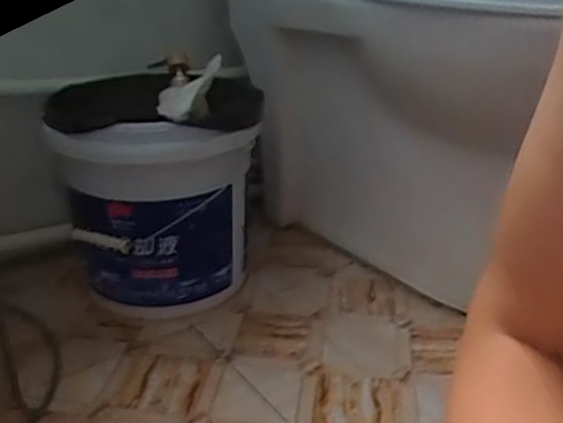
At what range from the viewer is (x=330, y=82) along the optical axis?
2.501 ft

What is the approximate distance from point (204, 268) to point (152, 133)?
19.7 centimetres

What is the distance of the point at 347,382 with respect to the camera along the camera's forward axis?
0.648m

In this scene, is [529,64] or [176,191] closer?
[176,191]

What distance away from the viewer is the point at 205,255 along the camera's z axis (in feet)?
2.401

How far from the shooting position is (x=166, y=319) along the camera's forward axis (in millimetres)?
751

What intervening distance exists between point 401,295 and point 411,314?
4.5cm

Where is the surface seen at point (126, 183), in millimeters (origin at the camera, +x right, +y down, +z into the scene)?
(-171, -31, 648)

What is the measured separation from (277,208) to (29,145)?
1.527 ft

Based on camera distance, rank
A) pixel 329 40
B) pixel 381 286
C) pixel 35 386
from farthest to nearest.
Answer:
pixel 381 286, pixel 329 40, pixel 35 386

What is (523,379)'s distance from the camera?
26.3cm

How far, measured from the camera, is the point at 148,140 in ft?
2.046

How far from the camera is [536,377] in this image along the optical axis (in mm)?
260

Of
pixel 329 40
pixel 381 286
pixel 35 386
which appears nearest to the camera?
pixel 35 386

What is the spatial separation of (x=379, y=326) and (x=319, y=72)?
33.0cm

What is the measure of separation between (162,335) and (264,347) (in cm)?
12.7

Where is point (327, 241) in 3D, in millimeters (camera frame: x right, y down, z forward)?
(70, 45, 890)

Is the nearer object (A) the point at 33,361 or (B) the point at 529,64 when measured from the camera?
(A) the point at 33,361

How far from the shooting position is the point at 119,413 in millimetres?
604

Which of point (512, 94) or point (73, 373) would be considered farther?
point (512, 94)

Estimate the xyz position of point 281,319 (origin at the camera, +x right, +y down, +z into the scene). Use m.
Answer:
(0.000, 0.138, 0.750)

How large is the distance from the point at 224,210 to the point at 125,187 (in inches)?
4.88

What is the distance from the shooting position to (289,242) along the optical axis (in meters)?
0.914
